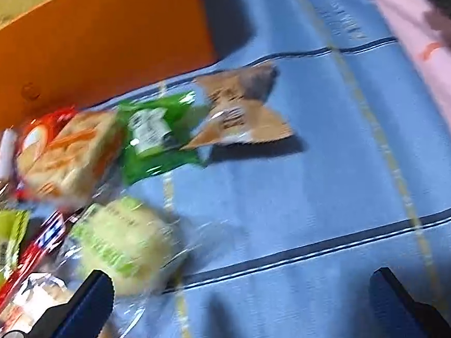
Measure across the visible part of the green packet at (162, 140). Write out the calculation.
Actual size ≈ 5.3 cm
Edge pixels: (156, 98), (167, 171)
Size in the image = sqrt((167 - 156)^2 + (171 - 98)^2) = 74 px
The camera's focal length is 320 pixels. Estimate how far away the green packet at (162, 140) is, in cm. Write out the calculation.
Depth = focal length * actual size / size in the image = 320 * 5.3 / 74 = 22.9 cm
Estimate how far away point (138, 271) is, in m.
0.161
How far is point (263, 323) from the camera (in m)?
0.171
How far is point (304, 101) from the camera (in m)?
0.236
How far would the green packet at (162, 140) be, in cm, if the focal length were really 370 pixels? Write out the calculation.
Depth = focal length * actual size / size in the image = 370 * 5.3 / 74 = 26.5 cm
